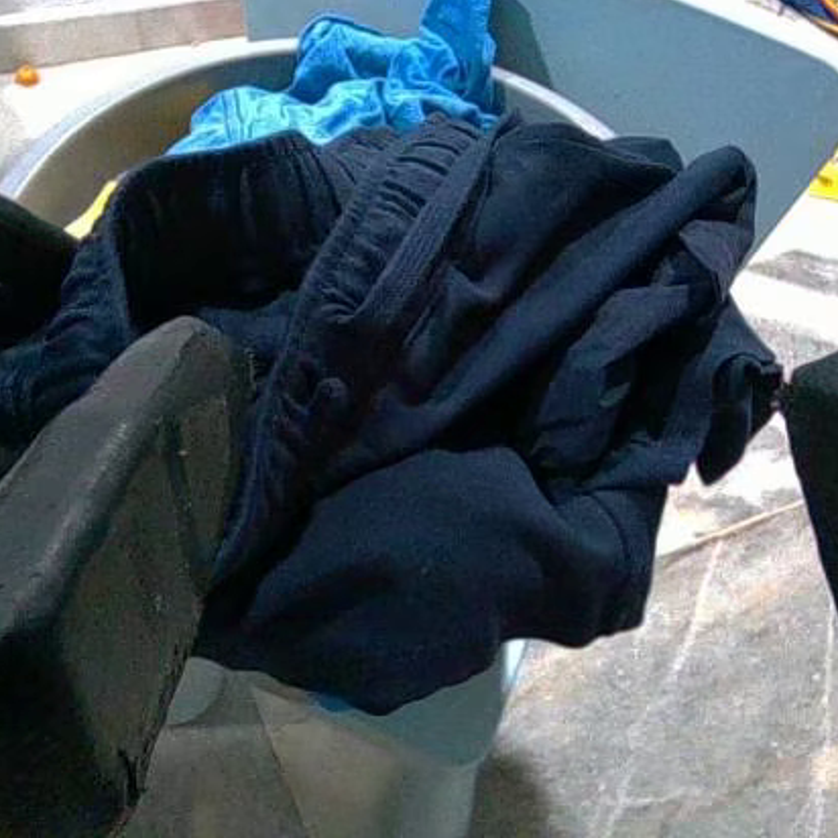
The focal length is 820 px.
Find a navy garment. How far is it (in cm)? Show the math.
Position in the image: (499, 340)
Opposite edges: (320, 147), (391, 708)
Size in pixels = sqrt((391 - 320)^2 + (708 - 147)^2) = 565 px
Physical size ≈ 18.6 cm
Depth = focal length * physical size / size in pixels = 820 * 18.6 / 565 = 27.0 cm
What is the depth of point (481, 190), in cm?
28.8
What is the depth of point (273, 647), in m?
0.242
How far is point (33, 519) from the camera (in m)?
0.062
